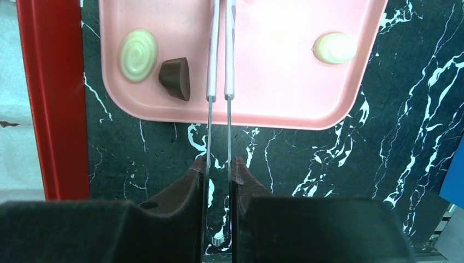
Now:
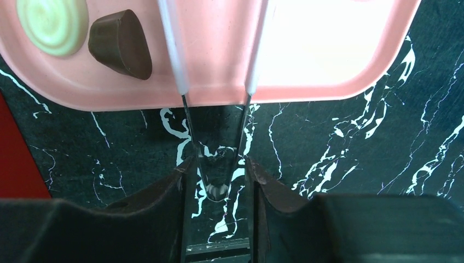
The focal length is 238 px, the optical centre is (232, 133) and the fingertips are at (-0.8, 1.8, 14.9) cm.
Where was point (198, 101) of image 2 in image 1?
[217, 120]
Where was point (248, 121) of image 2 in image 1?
[250, 142]
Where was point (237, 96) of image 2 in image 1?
[245, 120]
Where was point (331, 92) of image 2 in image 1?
[311, 123]
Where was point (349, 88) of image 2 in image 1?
[323, 122]
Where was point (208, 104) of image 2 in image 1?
[225, 124]
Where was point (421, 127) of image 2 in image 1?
[381, 161]
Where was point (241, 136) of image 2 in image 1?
[244, 153]
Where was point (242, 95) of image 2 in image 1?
[248, 119]
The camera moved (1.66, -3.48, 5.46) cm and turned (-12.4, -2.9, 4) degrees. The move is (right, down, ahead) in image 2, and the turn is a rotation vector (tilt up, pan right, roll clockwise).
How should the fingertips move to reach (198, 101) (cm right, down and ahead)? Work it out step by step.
In image 1: (217, 120)
Lens distortion: small
With the camera's turn undone = (217, 120) rotated by (12.4, 2.9, -4) degrees = (226, 68)
Shift in y = 68 - 101 = -33 px
Pixels from centre = 68 - 133 = -65 px
Depth = (focal length × move down - pixels from centre × move ahead) / shift = (238 × (-3.48) - (-65) × 5.46) / (-33) = (-828.24 - (-354.9)) / (-33) = -473.34 / (-33) = 14.3 cm
Right of the camera = (x - centre x) × depth / focal length = (198 - 232) × 14.3 / 238 = -2.0 cm
Down from the camera = (y - centre y) × depth / focal length = (101 - 133) × 14.3 / 238 = -1.9 cm
Offset = (right, down, depth) - fingertips = (-2.0, -1.9, 14.3) - (-0.8, 1.8, 14.9) = (-1.2, -3.7, -0.6) cm
Between the fingers? no
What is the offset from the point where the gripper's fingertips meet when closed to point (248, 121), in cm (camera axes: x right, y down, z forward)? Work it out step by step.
In image 1: (250, 142)
Lens distortion: small
With the camera's turn undone = (250, 142) rotated by (12.4, 2.9, -4) degrees = (261, 88)
Shift in y = 88 - 121 = -33 px
Pixels from centre = 88 - 133 = -45 px
Depth = (focal length × move down - pixels from centre × move ahead) / shift = (238 × (-3.48) - (-45) × 5.46) / (-33) = (-828.24 - (-245.7)) / (-33) = -582.54 / (-33) = 17.7 cm
Right of the camera = (x - centre x) × depth / focal length = (248 - 232) × 17.7 / 238 = 1.2 cm
Down from the camera = (y - centre y) × depth / focal length = (121 - 133) × 17.7 / 238 = -0.9 cm
Offset = (right, down, depth) - fingertips = (1.2, -0.9, 17.7) - (-0.8, 1.8, 14.9) = (2.0, -2.7, 2.8) cm
Between the fingers? no
